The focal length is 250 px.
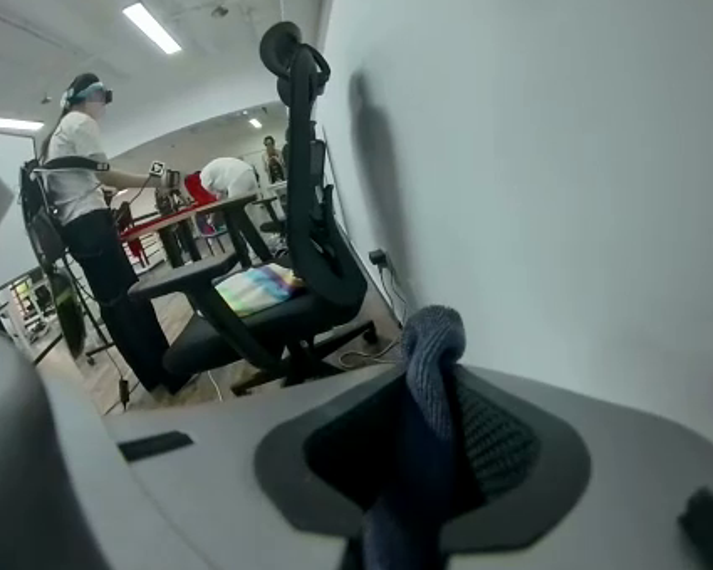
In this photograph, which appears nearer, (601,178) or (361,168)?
(601,178)

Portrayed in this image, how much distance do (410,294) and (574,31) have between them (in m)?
0.715

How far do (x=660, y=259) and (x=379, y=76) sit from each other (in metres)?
0.570

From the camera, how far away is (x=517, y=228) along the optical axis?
0.722ft

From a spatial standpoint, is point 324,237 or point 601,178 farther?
point 324,237

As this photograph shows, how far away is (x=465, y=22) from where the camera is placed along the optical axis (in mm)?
157

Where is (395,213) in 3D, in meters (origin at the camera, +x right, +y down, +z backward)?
(0.096, -0.185, -0.637)

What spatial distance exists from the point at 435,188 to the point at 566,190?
0.244m

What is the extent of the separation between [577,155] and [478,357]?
39.0cm

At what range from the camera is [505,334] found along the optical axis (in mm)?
313

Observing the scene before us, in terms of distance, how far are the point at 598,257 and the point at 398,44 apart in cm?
43.7

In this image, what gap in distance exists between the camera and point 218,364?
0.641 m

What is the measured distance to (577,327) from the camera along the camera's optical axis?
7.10 inches

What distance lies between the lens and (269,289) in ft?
2.335

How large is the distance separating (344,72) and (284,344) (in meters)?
0.876

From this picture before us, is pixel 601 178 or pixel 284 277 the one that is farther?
pixel 284 277

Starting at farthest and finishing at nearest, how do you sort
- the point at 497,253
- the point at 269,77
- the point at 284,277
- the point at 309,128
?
the point at 269,77 > the point at 284,277 > the point at 309,128 > the point at 497,253

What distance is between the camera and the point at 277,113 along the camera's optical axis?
4289 millimetres

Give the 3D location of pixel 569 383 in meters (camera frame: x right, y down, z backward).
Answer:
(0.223, 0.121, -0.212)

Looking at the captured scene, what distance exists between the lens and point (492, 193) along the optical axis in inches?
9.37

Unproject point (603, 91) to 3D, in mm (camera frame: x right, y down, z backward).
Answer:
(148, -120, -79)

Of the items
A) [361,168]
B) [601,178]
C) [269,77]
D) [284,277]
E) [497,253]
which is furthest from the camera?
[269,77]

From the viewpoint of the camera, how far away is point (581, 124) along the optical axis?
0.350 feet
